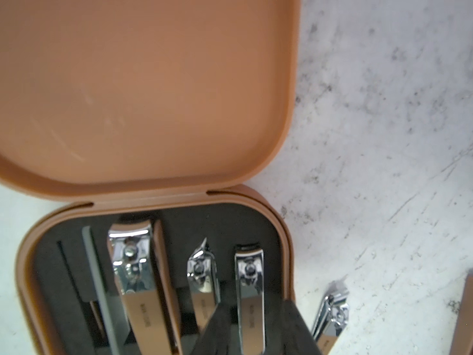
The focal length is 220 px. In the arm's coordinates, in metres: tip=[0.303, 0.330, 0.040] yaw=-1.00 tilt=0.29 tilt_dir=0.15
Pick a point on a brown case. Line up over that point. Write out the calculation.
Brown case: at (28, 270)
Going straight down, the gripper lands at: (253, 305)
Gap right in the image ≈ -0.087 m
Gap up in the image ≈ 0.023 m
Image right, in the arm's axes = (cos(yaw), sin(yaw)) = (cos(-1.00), sin(-1.00)) = (0.540, -0.841)
Image up, in the arm's axes = (-sin(yaw), cos(yaw)) = (0.841, 0.540)
Move = gap right · image right + gap up · image up = -0.087 · (0.540, -0.841) + 0.023 · (0.841, 0.540) = (-0.028, 0.086) m
New position = tip + move = (0.303, 0.330) + (-0.028, 0.086) = (0.275, 0.416) m
Distance to move = √((-0.028)² + 0.086²) = 0.090 m
Lined up before the move (within 0.02 m)? 0.090 ≥ 0.02, so no
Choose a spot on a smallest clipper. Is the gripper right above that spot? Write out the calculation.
Smallest clipper: at (251, 270)
Going straight down, the gripper lands at: (253, 305)
Gap right in the image ≈ -0.001 m
Gap up in the image ≈ 0.017 m
Image right, in the arm's axes = (cos(yaw), sin(yaw)) = (cos(-1.00), sin(-1.00)) = (0.540, -0.841)
Image up, in the arm's axes = (-sin(yaw), cos(yaw)) = (0.841, 0.540)
Move = gap right · image right + gap up · image up = -0.001 · (0.540, -0.841) + 0.017 · (0.841, 0.540) = (0.014, 0.010) m
New position = tip + move = (0.303, 0.330) + (0.014, 0.010) = (0.317, 0.340) m
Distance to move = √(0.014² + 0.010²) = 0.017 m
Lined up (within 0.02 m)? 0.017 < 0.02, so yes
